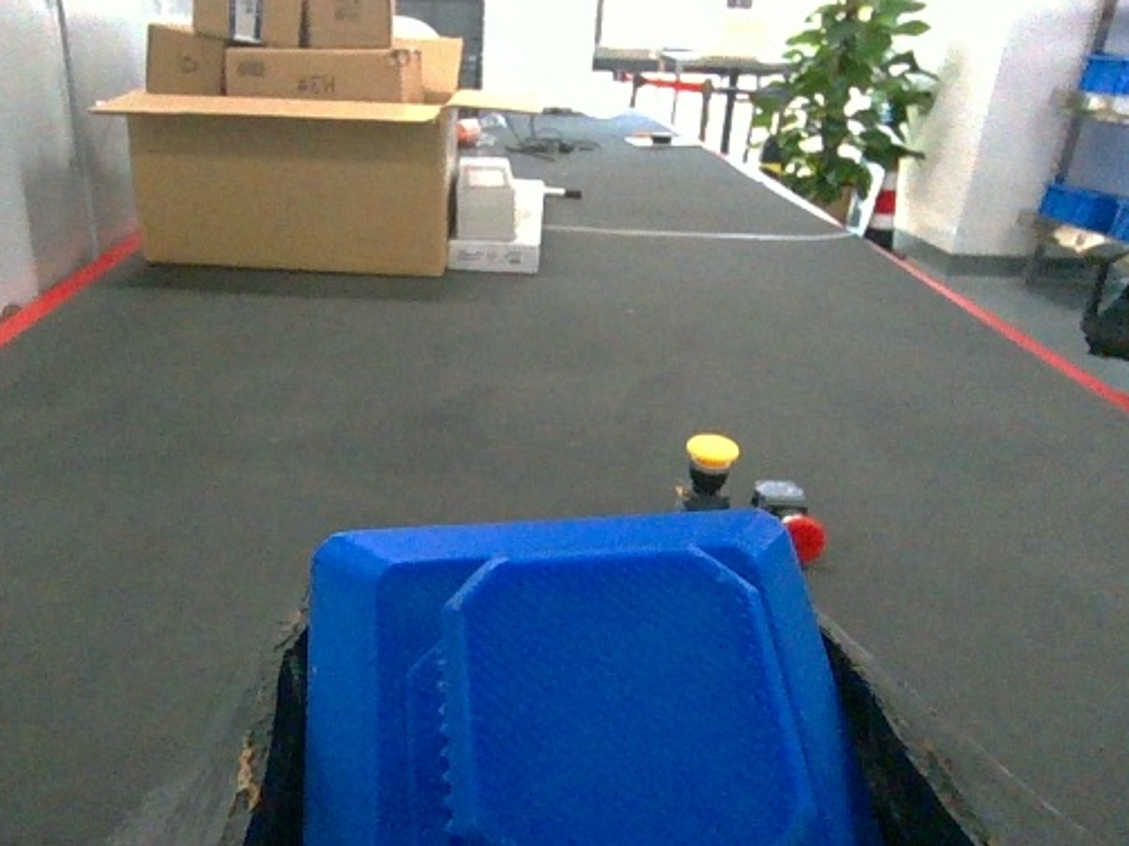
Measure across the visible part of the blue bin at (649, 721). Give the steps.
Physical size ≈ 4.6 cm
Opposite edges: (306, 721), (845, 721)
Apparent size = 845 − 306 = 539 px
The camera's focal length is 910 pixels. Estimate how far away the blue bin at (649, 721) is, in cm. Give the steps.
Depth = focal length × physical size ÷ apparent size = 910 × 4.6 ÷ 539 = 7.8 cm
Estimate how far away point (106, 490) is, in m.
0.766
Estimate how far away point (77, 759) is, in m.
0.501
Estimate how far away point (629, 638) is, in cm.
7.6
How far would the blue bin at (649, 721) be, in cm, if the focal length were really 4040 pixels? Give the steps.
Depth = focal length × physical size ÷ apparent size = 4040 × 4.6 ÷ 539 = 34.5 cm
